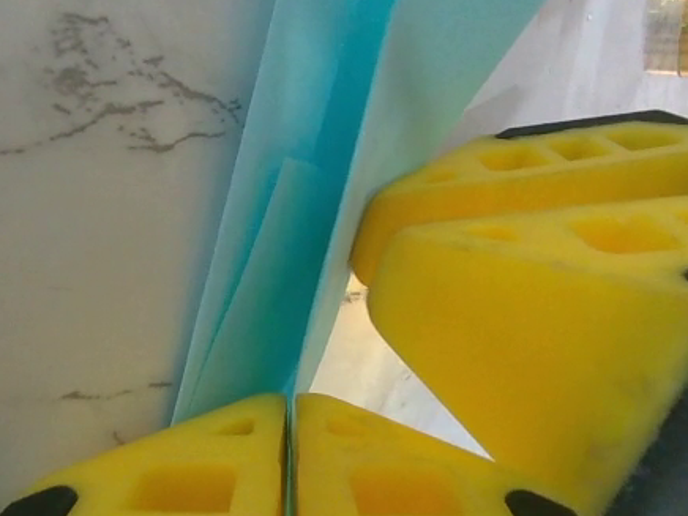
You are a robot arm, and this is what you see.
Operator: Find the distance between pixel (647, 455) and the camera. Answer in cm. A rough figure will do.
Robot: 7 cm
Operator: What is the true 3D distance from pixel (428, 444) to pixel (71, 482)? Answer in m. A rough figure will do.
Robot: 0.04 m
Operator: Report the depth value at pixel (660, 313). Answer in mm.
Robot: 66 mm
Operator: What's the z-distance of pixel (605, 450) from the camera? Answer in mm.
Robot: 72 mm
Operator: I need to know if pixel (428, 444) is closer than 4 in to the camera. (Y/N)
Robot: Y
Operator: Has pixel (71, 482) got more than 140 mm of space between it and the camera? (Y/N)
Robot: N
